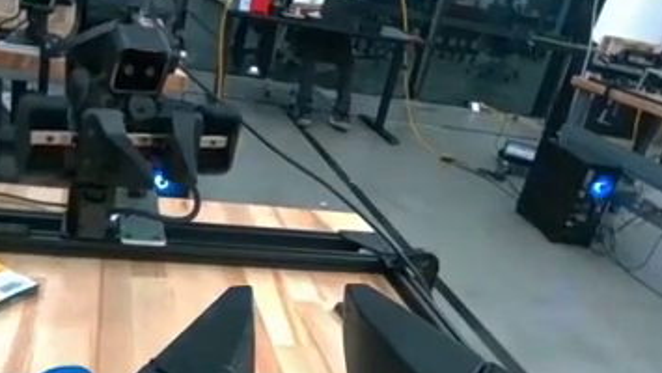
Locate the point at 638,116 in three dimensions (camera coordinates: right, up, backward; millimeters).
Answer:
(1713, 387, -3675)

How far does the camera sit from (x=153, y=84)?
493mm

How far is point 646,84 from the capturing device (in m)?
3.690

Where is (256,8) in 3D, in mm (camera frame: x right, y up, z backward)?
(-562, 1310, -4523)

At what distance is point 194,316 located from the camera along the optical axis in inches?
23.49

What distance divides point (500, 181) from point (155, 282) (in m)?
4.058

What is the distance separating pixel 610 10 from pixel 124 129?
4.529m

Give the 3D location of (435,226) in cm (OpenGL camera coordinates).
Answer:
(55.2, -22.0, -338.8)

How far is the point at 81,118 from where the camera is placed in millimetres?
449

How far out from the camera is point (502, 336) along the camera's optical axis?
2437 millimetres

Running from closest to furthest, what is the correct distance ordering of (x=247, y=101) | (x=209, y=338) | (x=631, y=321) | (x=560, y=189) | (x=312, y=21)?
1. (x=209, y=338)
2. (x=631, y=321)
3. (x=560, y=189)
4. (x=312, y=21)
5. (x=247, y=101)

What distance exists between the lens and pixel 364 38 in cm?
475.3

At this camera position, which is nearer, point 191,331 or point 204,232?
point 191,331

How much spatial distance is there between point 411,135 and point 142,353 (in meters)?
4.702

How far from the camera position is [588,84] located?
3700 mm

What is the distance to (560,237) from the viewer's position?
351.4cm

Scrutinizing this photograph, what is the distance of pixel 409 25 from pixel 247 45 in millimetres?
1301

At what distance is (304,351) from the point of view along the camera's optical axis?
585 mm

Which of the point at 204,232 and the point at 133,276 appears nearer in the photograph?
the point at 133,276

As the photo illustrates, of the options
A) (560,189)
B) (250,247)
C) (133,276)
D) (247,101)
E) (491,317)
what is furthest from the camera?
(247,101)

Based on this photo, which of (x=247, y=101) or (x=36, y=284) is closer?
(x=36, y=284)

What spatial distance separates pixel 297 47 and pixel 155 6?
4.339 m

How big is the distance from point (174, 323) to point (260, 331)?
0.282ft
